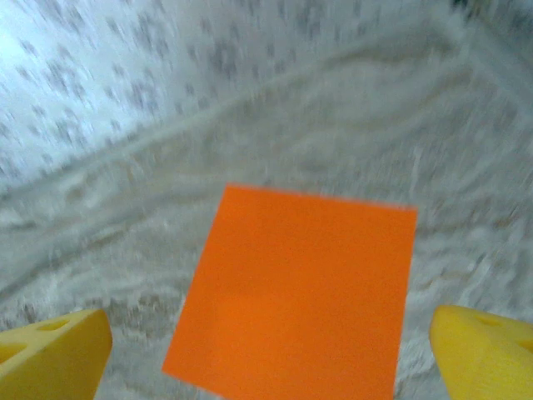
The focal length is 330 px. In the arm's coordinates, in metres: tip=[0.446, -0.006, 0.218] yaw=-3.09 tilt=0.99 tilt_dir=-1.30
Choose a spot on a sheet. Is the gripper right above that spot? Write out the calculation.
Sheet: at (300, 292)
Spot straight below the gripper: (348, 359)
Error right in the picture ≈ -0.034 m
Error up in the picture ≈ 0.055 m
Picture right, in the arm's axes = (cos(yaw), sin(yaw)) = (cos(-3.09), sin(-3.09)) = (-0.999, -0.052)
Picture up, in the arm's axes = (-sin(yaw), cos(yaw)) = (0.052, -0.999)
Move = error right × picture right + error up × picture up = -0.034 × (-0.999, -0.052) + 0.055 × (0.052, -0.999) = (0.037, -0.053) m
Goal = tip + move = (0.446, -0.006) + (0.037, -0.053) = (0.483, -0.059) m
Length of the move = √(0.037² + (-0.053)²) = 0.065 m
Lined up (within 0.02 m)? 0.065 ≥ 0.02, so no
